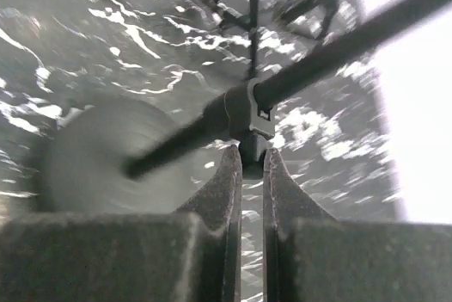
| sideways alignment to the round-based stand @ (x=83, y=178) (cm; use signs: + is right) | -12 |
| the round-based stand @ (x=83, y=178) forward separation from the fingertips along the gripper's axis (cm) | 3 |
